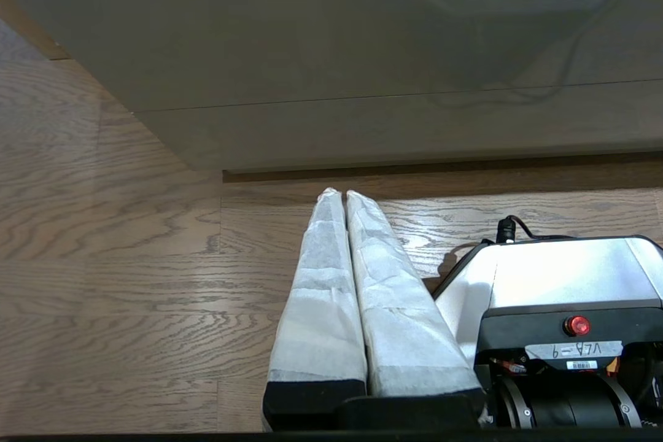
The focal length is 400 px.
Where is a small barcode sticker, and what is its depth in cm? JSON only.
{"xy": [573, 364], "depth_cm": 57.0}
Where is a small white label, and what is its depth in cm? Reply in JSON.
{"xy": [605, 348], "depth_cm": 56.9}
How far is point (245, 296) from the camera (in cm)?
87.0
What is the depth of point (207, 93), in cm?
51.9
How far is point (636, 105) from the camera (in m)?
0.59
